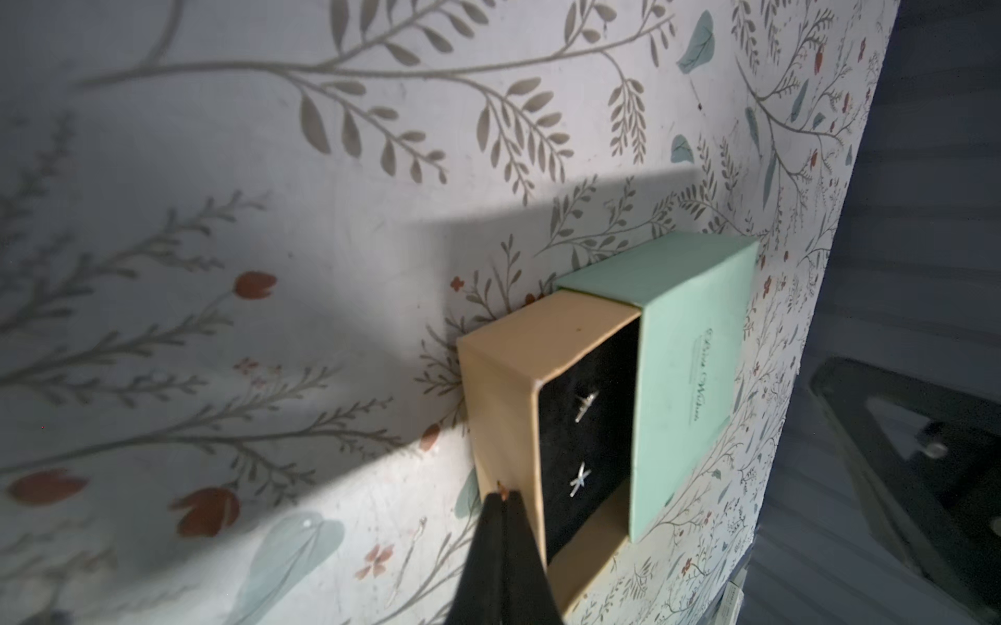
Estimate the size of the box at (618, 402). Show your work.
Physical size: about 12.4 cm
Opposite edges: (483, 496), (744, 317)
Size in pixels = sqrt((744 - 483)^2 + (496 - 317)^2) = 316 px
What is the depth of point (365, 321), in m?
0.086
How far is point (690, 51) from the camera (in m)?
0.145
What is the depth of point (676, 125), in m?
0.152
